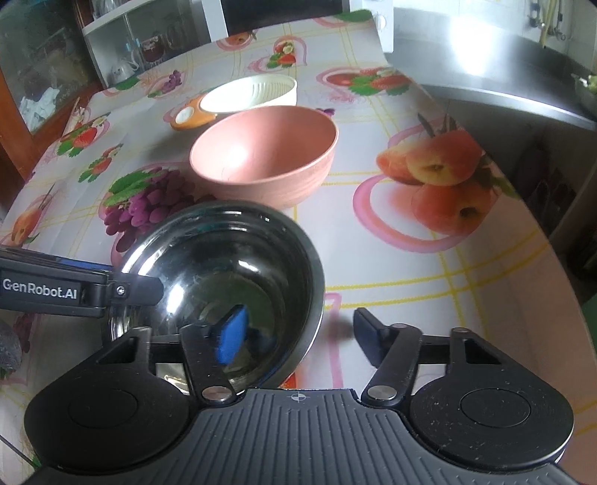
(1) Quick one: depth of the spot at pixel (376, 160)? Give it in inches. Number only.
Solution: 10.2
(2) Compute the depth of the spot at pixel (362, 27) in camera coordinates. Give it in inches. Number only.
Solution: 17.5
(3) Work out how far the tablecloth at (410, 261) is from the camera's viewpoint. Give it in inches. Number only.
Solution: 7.3
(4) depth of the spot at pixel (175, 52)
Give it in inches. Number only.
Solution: 24.2
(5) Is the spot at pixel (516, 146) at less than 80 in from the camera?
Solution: yes
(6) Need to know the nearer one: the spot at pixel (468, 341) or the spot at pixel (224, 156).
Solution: spot at pixel (468, 341)
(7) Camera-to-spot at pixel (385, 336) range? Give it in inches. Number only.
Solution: 3.8
